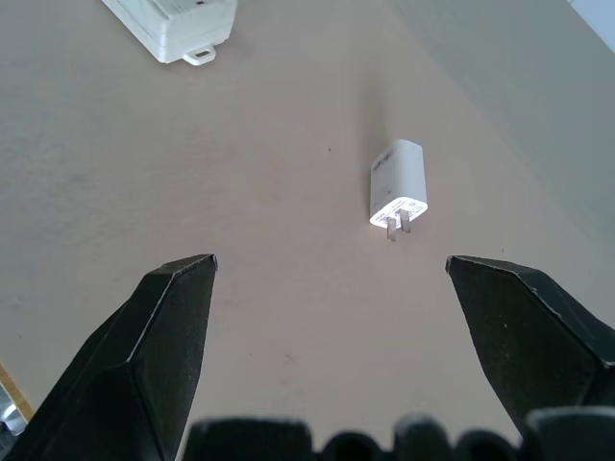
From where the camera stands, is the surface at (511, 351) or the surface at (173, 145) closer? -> the surface at (511, 351)
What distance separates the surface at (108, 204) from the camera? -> about 0.201 metres
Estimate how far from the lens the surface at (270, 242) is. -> about 0.235 metres
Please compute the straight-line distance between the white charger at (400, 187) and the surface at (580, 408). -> about 0.186 metres
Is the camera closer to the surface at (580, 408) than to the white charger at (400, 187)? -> yes
